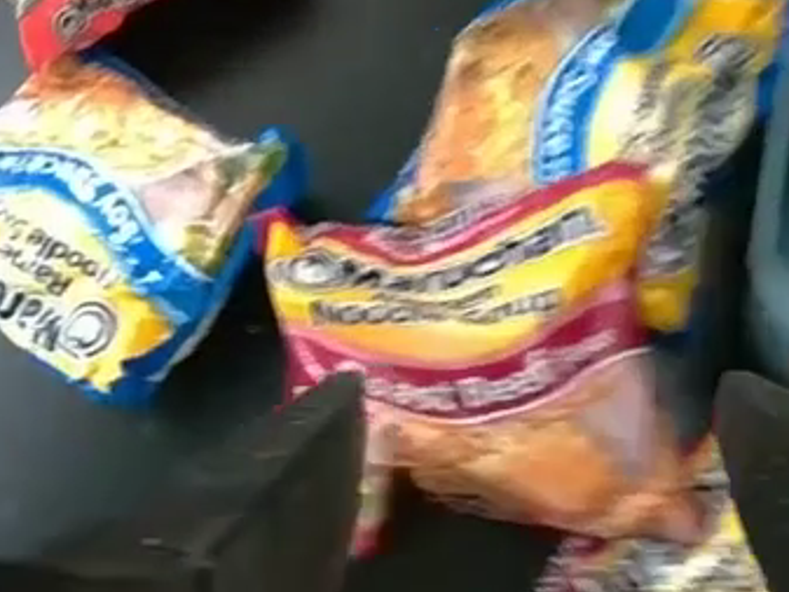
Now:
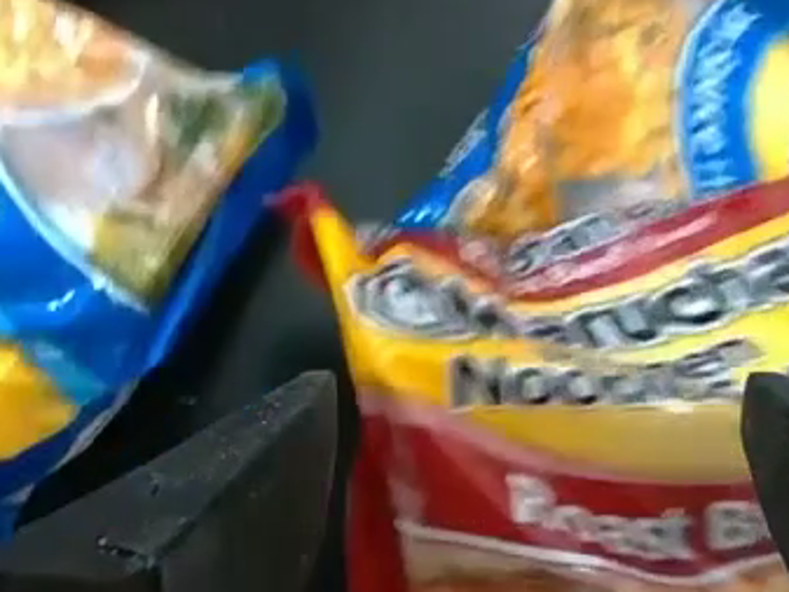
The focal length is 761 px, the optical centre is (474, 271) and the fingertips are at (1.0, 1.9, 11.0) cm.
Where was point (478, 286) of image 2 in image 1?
[369, 259]
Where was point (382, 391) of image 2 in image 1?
[283, 321]
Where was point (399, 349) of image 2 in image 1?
[288, 298]
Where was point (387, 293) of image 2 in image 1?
[295, 267]
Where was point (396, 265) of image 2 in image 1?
[309, 250]
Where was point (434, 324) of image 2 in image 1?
[323, 282]
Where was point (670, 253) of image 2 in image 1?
[492, 232]
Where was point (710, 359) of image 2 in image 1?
[477, 297]
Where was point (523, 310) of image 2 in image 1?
[397, 271]
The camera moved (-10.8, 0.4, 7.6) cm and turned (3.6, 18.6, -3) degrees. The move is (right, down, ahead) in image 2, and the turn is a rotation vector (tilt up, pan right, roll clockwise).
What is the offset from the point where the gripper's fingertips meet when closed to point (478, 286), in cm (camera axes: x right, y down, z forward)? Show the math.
In image 1: (369, 259)
Lens distortion: small
Without the rotation = (369, 259) rotated by (-3.6, -18.6, 3) degrees = (95, 295)
Shift in x = 95 - 478 = -383 px
Pixels from centre = 95 - 474 = -379 px
Depth = (focal length * move right - pixels from centre * move ahead) / shift = (761 * (-10.8) - (-379) * 7.6) / (-383) = (-8218.8 - (-2880.4)) / (-383) = -5338.4 / (-383) = 13.9 cm
Right of the camera = (x - centre x) * depth / focal length = (478 - 474) * 13.9 / 761 = 0.1 cm
Down from the camera = (y - centre y) * depth / focal length = (286 - 271) * 13.9 / 761 = 0.3 cm
Offset = (right, down, depth) - fingertips = (0.1, 0.3, 13.9) - (1.0, 1.9, 11.0) = (-0.9, -1.6, 2.9) cm
Between the fingers? no
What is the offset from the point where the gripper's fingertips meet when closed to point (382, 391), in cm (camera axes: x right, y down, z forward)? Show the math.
In image 1: (283, 321)
Lens distortion: small
Without the rotation = (283, 321) rotated by (-3.6, -18.6, 3) degrees = (-21, 362)
Shift in x = -21 - 382 = -403 px
Pixels from centre = -21 - 474 = -495 px
Depth = (focal length * move right - pixels from centre * move ahead) / shift = (761 * (-10.8) - (-495) * 7.6) / (-403) = (-8218.8 - (-3762)) / (-403) = -4456.8 / (-403) = 11.1 cm
Right of the camera = (x - centre x) * depth / focal length = (382 - 474) * 11.1 / 761 = -1.3 cm
Down from the camera = (y - centre y) * depth / focal length = (391 - 271) * 11.1 / 761 = 1.8 cm
Offset = (right, down, depth) - fingertips = (-1.3, 1.8, 11.1) - (1.0, 1.9, 11.0) = (-2.3, -0.1, 0.1) cm
Between the fingers? maybe
